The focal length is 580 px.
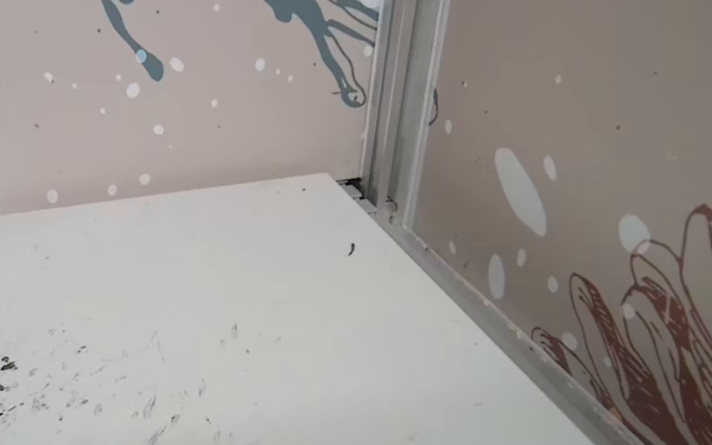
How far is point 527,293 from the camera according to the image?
43.5 centimetres

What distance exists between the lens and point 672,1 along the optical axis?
13.00 inches

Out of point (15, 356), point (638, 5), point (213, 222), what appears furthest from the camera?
point (213, 222)

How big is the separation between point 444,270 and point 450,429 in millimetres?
233

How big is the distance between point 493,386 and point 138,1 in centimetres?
34.6

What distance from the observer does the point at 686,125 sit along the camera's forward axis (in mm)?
327

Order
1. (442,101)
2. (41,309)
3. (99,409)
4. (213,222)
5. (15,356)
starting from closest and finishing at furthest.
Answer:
(99,409) → (15,356) → (41,309) → (213,222) → (442,101)

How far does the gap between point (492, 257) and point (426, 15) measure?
0.586 ft

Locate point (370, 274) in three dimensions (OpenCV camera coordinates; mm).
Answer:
(6, 33, 395)

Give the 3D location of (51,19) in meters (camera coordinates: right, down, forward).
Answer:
(-0.223, -0.141, 0.407)

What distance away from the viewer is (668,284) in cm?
33.9

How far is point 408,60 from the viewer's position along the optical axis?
512 millimetres

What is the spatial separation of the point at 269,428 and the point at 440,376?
0.097m

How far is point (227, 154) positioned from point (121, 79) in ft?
0.352

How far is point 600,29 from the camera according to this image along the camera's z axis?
0.367m

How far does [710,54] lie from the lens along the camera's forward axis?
1.034ft

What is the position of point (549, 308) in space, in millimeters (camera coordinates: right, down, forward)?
(116, 55, 417)

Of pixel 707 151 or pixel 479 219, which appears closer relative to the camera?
pixel 707 151

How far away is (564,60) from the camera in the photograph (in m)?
0.389

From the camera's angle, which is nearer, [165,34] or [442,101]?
[165,34]

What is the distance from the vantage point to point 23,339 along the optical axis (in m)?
0.294

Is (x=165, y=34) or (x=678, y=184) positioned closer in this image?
(x=678, y=184)

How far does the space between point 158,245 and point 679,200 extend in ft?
0.963
